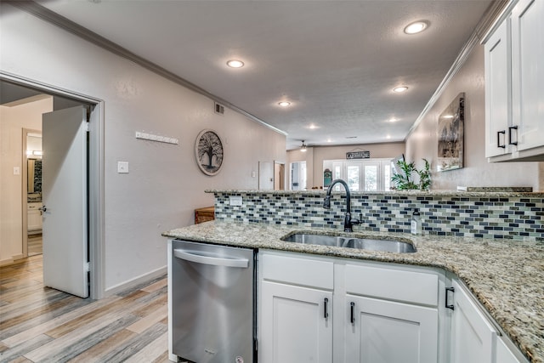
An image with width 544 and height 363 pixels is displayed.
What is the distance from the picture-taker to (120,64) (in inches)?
105

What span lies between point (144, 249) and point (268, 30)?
264 cm

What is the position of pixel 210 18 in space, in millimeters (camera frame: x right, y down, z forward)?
(-515, -1363, 2129)

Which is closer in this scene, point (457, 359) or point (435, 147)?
point (457, 359)

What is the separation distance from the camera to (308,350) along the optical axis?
1.33 m

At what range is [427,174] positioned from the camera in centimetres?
434

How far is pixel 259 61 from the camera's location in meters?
2.91

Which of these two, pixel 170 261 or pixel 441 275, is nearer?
pixel 441 275

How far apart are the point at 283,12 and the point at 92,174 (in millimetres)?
2294

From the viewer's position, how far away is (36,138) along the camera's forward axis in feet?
18.1

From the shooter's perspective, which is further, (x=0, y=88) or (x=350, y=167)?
(x=350, y=167)

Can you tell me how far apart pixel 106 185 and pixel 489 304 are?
2.91m

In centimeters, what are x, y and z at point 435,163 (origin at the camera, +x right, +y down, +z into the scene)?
(257, -28, 400)

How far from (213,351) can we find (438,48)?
332 cm

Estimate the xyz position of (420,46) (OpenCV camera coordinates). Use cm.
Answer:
(149, -136, 256)

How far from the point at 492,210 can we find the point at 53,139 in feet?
12.7

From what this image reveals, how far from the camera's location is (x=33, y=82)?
6.56ft

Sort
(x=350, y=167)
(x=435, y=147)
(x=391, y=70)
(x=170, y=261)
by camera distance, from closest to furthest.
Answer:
(x=170, y=261) → (x=391, y=70) → (x=435, y=147) → (x=350, y=167)

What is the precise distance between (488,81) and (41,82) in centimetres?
314

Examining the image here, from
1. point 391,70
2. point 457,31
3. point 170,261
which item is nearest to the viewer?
point 170,261

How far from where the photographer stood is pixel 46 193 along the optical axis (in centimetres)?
276

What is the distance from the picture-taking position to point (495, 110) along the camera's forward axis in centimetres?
136

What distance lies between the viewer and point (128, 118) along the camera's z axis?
276cm
